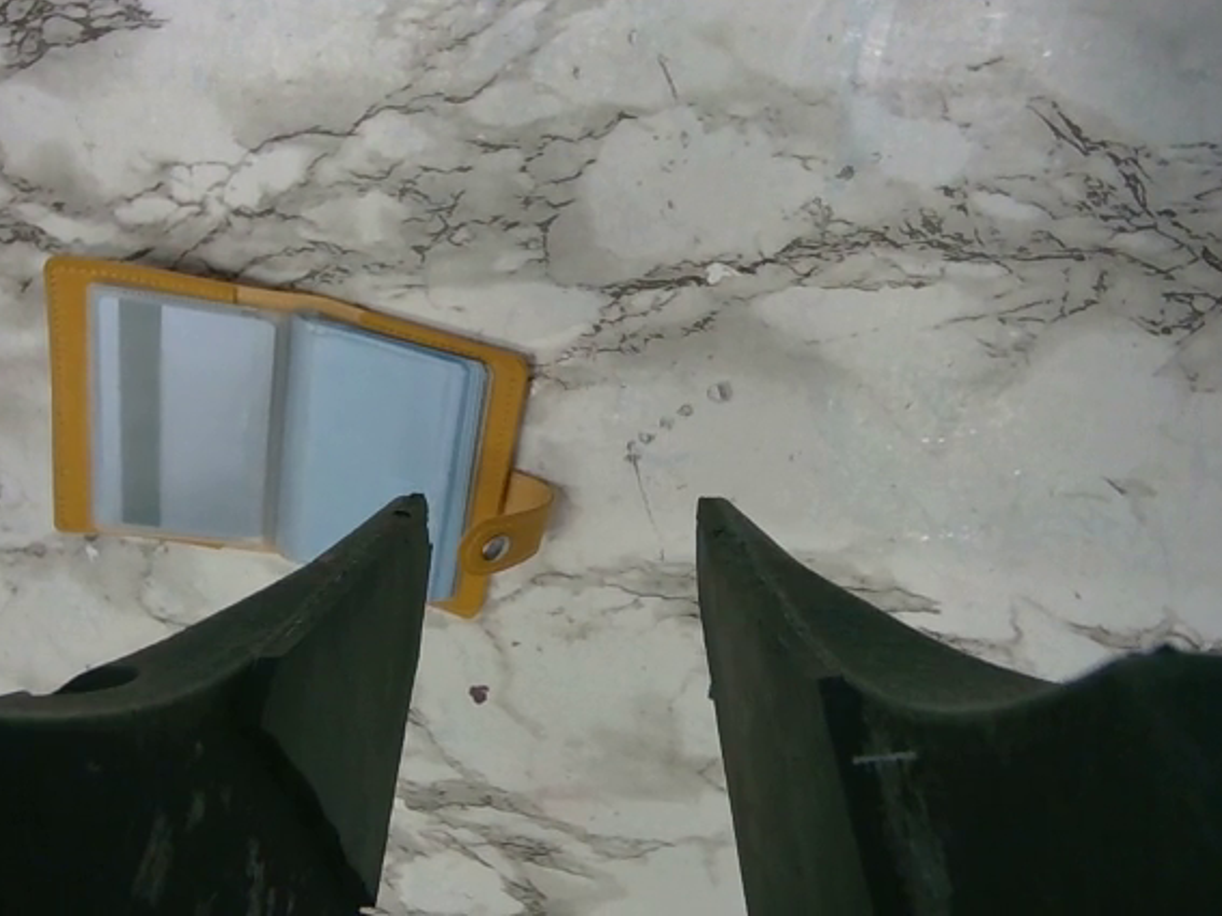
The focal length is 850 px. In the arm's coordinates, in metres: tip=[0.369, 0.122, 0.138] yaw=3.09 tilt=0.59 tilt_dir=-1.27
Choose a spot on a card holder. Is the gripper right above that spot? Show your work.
Card holder: at (158, 421)
Where the gripper would land: (665, 345)
Offset right in the image ≈ -0.168 m
Offset up in the image ≈ -0.027 m
Image right, in the arm's axes = (cos(yaw), sin(yaw)) = (cos(3.09), sin(3.09)) = (-0.999, 0.052)
Image up, in the arm's axes = (-sin(yaw), cos(yaw)) = (-0.052, -0.999)
Move = offset right × image right + offset up × image up = -0.168 × (-0.999, 0.052) + (-0.027) × (-0.052, -0.999) = (0.169, 0.018) m
Target = tip + move = (0.369, 0.122) + (0.169, 0.018) = (0.538, 0.140) m
Distance to move = √(0.169² + 0.018²) = 0.170 m
Lined up (within 0.02 m)? 0.170 ≥ 0.02, so no
